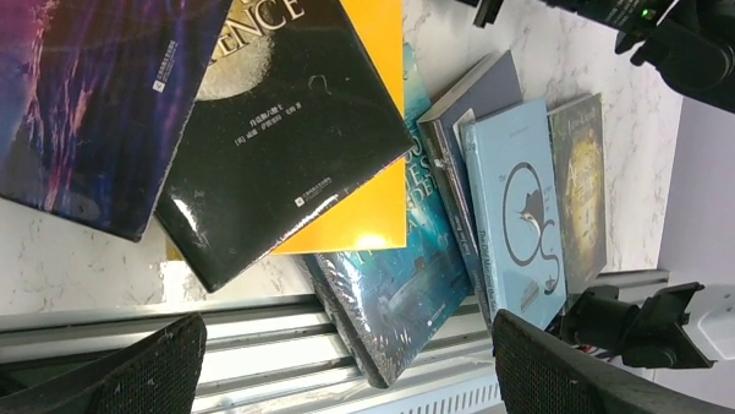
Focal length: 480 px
Q: Does the distance from the fingertips to the light blue book @ (508,145), in a straight line, come to more than 50cm?
A) No
B) Yes
A: A) No
Q: With the light blue book @ (508,145) as the goal, is the required motion of the yellow book @ (369,219) to the left or to the right in the image?
A) right
B) left
A: A) right
Q: If the goal is clearance from the navy book @ (388,299), is the correct sideways move for the gripper right or left?
A) right
B) left
A: B) left
Q: Which vertical direction in the image is the yellow book @ (369,219) from the navy book @ (388,299)? Choose up or down.
A) down
B) up
A: B) up
